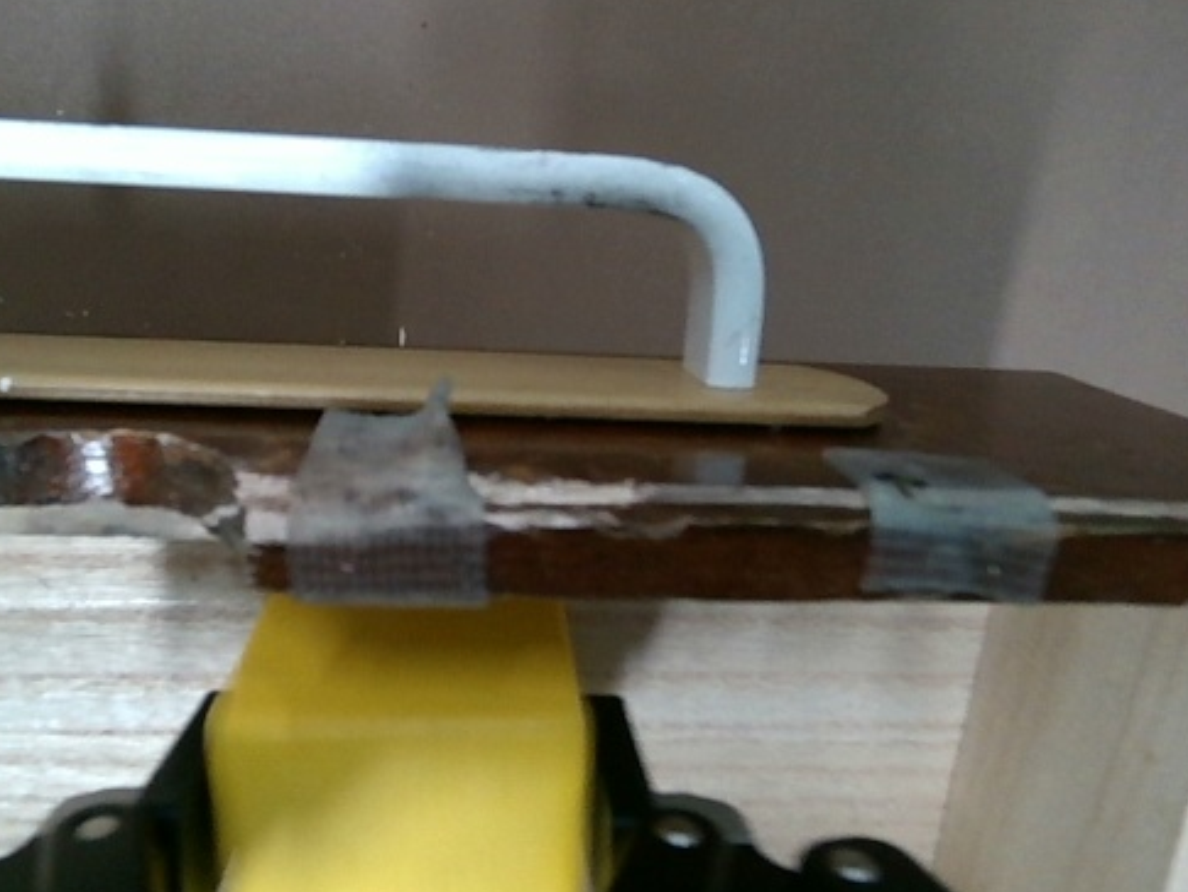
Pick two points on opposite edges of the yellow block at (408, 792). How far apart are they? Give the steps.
Physical size ≈ 4.9 cm
Edge pixels: (211, 792), (591, 792)
Apparent size = 591 - 211 = 380 px
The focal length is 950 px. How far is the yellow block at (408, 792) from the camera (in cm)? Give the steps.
Depth = focal length · physical size / apparent size = 950 · 4.9 / 380 = 12.2 cm
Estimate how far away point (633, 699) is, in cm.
18.2
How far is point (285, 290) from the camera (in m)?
0.278
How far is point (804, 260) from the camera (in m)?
0.282
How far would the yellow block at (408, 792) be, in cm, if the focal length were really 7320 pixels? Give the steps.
Depth = focal length · physical size / apparent size = 7320 · 4.9 / 380 = 94.4 cm
